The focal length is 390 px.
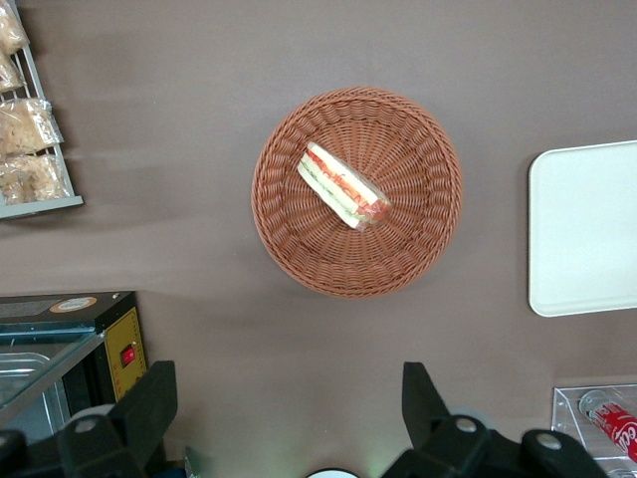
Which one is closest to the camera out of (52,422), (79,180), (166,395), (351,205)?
(166,395)

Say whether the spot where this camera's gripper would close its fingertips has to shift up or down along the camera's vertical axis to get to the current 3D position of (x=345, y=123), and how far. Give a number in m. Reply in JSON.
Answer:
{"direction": "up", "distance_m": 0.225}

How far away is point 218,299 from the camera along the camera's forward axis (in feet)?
2.070

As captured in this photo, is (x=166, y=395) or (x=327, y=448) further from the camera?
(x=327, y=448)

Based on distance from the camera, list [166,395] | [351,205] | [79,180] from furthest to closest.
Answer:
1. [79,180]
2. [351,205]
3. [166,395]

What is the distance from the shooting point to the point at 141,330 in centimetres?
64.4

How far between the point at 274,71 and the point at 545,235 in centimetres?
48.2

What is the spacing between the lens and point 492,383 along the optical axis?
2.158ft

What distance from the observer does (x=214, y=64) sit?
55.3 centimetres

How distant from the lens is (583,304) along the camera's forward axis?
2.040ft

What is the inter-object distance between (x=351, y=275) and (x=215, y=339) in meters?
0.256

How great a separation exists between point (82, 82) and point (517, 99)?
2.084ft

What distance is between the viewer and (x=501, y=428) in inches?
26.63

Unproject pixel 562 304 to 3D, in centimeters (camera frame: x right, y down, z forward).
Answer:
(39.2, 9.7, 62.2)

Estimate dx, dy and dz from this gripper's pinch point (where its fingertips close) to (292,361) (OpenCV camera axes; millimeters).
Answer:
(-37, 147, 491)

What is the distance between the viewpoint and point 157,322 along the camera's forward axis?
641 mm

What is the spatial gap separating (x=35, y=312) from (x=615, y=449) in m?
0.973

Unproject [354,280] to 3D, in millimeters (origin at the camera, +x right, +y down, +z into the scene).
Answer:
(51, 55, 587)

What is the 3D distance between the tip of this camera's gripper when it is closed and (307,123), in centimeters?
43.0

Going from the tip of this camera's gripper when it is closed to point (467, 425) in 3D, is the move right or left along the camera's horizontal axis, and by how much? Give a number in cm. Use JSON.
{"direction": "right", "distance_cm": 5.1}

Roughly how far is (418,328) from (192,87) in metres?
0.512

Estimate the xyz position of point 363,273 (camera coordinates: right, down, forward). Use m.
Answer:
(0.065, 0.045, 0.593)

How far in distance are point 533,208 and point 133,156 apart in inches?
24.22

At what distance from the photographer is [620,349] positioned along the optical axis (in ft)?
2.100

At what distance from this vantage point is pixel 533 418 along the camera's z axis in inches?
26.42

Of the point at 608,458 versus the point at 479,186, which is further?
the point at 608,458

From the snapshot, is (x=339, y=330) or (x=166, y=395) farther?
(x=339, y=330)
